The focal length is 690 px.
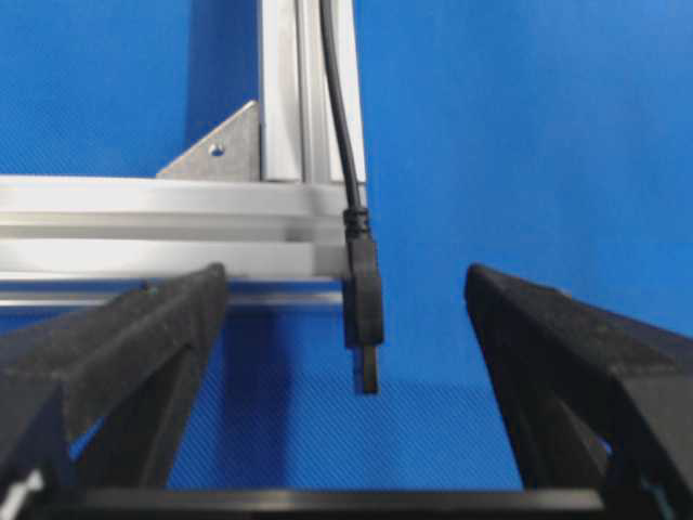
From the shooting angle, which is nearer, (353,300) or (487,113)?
(353,300)

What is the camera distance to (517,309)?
11.9 cm

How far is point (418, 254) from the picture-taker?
0.226m

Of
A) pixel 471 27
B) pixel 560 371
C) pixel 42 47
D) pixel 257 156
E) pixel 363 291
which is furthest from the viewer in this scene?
pixel 471 27

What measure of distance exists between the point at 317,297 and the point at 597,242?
0.106 meters

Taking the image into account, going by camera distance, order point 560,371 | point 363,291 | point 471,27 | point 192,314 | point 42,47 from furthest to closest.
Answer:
point 471,27
point 42,47
point 363,291
point 192,314
point 560,371

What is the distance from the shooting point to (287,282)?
7.28 inches

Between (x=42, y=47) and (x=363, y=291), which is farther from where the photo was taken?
(x=42, y=47)

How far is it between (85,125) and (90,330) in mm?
143

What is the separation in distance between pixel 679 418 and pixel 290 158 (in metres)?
0.142

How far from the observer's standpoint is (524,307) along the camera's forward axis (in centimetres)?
11.7

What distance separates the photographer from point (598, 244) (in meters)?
0.239

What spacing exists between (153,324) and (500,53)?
0.204 meters

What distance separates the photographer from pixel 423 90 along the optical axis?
25.3 centimetres

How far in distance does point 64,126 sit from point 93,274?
0.233 feet

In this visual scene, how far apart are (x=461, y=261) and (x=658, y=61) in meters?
0.133

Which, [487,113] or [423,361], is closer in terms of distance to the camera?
[423,361]

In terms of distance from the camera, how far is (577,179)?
0.249m

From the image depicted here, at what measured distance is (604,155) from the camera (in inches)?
10.07

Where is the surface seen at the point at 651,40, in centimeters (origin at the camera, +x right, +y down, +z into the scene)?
(13.2, -8.9, 28.5)

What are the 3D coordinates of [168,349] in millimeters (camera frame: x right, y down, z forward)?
(-28, 16, 117)

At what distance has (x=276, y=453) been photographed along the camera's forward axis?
0.632 ft

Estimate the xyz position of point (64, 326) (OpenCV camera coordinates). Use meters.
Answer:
(-0.039, 0.010, 0.099)
